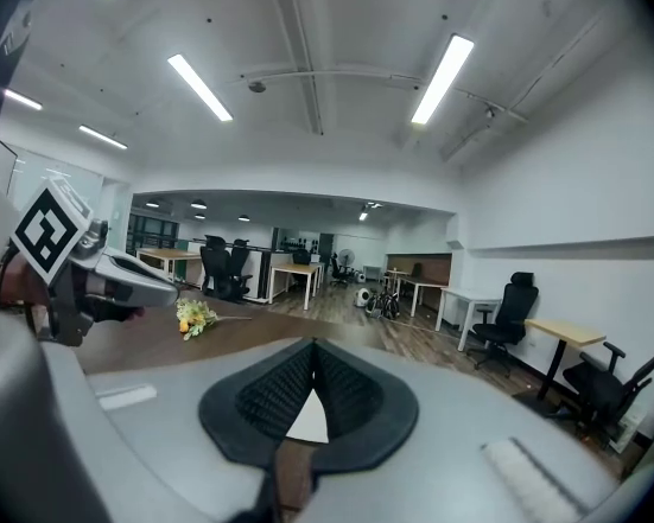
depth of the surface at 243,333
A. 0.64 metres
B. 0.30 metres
A

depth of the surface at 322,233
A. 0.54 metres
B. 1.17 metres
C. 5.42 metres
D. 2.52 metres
C

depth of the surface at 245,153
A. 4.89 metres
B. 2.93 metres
B

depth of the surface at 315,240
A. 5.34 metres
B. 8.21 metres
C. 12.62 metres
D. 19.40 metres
A

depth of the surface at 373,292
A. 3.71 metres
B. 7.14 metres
A

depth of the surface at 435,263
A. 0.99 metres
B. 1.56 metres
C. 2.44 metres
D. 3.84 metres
D

